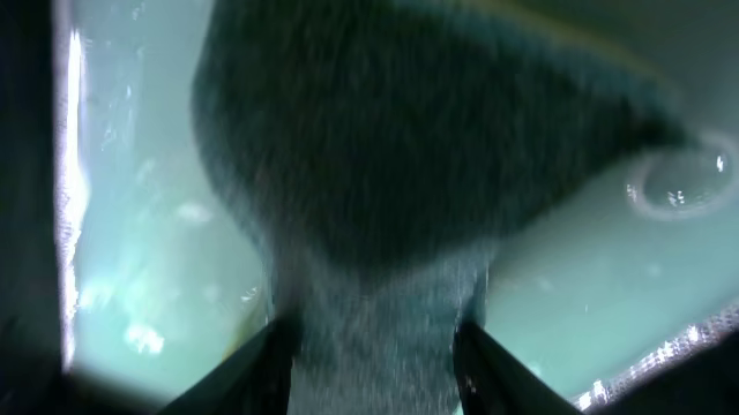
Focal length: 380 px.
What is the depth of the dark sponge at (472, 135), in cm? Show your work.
Real size ~ 10.0 cm
Edge pixels: (196, 135), (687, 135)
Size in pixels = 687 - 196 = 491 px
Distance from the camera = focal length * real size / size in pixels = 380 * 10.0 / 491 = 7.7 cm
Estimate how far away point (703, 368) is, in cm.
10.8
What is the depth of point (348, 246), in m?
0.085
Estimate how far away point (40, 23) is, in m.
0.070
